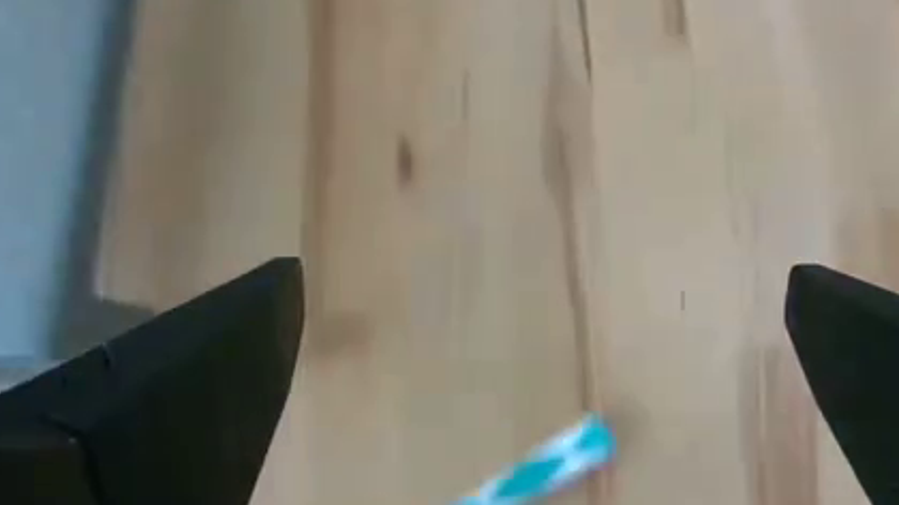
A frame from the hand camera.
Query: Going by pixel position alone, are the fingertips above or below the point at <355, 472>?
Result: above
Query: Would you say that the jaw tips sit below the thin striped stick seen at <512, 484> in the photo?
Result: no
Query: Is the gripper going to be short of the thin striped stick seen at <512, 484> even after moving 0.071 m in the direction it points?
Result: yes
